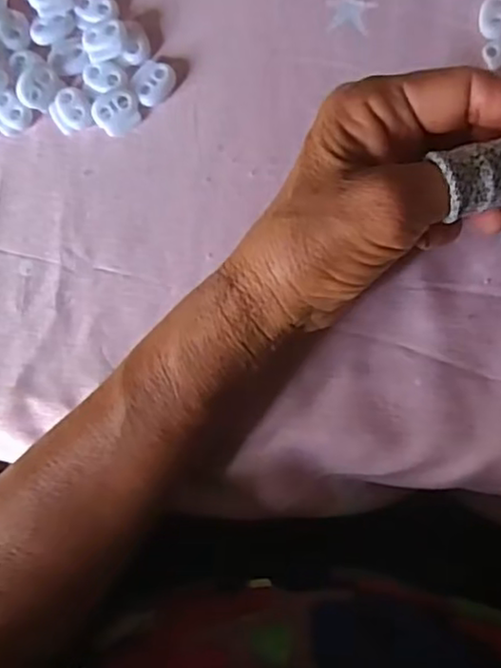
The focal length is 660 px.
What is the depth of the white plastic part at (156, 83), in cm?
31.7
